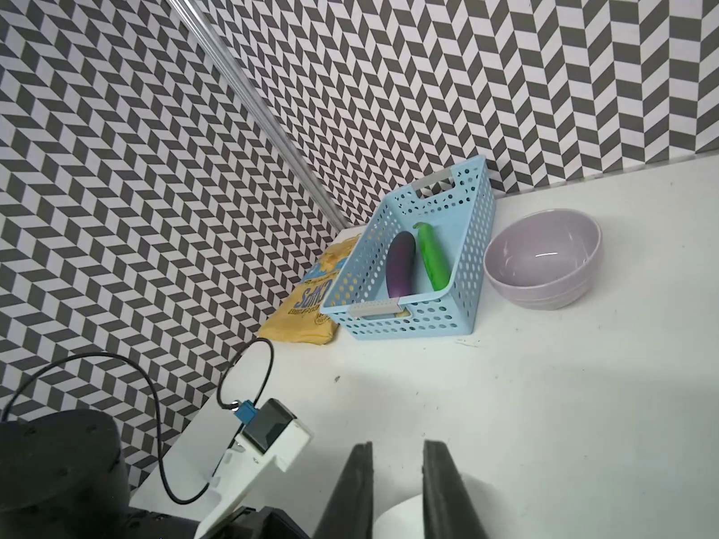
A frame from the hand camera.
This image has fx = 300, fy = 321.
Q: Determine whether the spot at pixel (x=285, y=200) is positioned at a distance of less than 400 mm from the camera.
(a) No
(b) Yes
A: (a)
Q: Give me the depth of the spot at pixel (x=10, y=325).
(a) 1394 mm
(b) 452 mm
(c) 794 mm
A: (b)
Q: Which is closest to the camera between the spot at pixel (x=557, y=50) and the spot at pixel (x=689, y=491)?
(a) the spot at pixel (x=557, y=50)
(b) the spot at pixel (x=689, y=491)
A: (b)
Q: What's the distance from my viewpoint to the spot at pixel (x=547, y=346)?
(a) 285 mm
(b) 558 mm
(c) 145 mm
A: (a)
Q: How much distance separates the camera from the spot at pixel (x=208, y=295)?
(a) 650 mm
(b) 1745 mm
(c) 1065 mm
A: (a)
